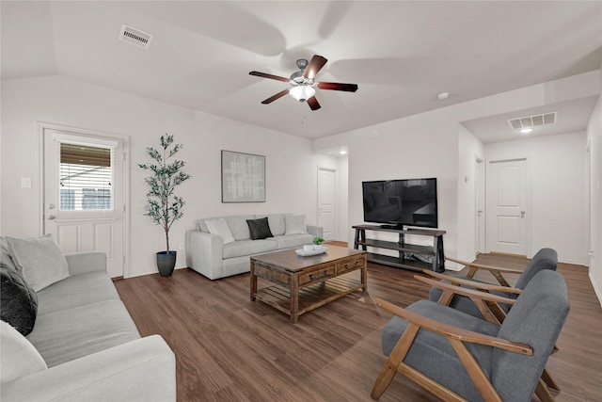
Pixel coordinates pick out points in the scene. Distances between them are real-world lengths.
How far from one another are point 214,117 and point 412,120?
3.61 metres

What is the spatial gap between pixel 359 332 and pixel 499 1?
114 inches

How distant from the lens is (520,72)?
10.2 ft

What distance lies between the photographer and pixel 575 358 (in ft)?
6.32

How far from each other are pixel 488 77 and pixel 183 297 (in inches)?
182

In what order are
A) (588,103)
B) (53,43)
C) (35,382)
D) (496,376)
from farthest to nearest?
(588,103) > (53,43) > (496,376) > (35,382)

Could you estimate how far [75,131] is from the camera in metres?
3.44

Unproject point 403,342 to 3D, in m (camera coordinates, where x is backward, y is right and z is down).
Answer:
(-1.39, 0.55, 0.76)

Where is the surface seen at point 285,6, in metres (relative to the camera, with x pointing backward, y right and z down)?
(-2.05, -0.12, -1.55)

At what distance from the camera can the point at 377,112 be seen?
454cm

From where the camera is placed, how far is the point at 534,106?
348 centimetres

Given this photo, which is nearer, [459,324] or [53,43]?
[459,324]

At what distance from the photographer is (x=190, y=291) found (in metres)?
3.28

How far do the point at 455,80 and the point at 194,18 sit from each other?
3.12m

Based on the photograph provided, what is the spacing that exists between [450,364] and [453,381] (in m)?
0.08

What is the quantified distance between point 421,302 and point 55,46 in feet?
13.8

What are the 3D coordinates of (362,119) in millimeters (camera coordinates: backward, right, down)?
(-4895, 1170, -1554)

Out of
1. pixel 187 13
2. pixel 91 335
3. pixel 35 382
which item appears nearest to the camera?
pixel 35 382

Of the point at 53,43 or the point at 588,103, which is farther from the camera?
the point at 588,103

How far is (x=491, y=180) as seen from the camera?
563cm

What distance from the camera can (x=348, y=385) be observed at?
1639 mm

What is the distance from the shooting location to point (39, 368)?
90 centimetres
